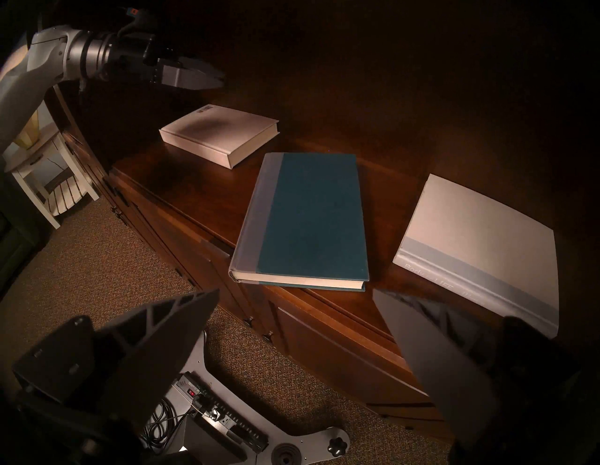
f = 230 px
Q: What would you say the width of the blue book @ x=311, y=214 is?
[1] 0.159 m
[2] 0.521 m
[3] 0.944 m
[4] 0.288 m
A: 1
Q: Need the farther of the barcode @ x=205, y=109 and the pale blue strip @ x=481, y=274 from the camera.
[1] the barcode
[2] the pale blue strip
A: 1
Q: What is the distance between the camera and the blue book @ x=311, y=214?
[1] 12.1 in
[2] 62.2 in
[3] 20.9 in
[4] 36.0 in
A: 1
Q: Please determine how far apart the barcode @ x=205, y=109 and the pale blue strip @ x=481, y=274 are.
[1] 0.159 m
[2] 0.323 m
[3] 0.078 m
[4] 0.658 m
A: 4
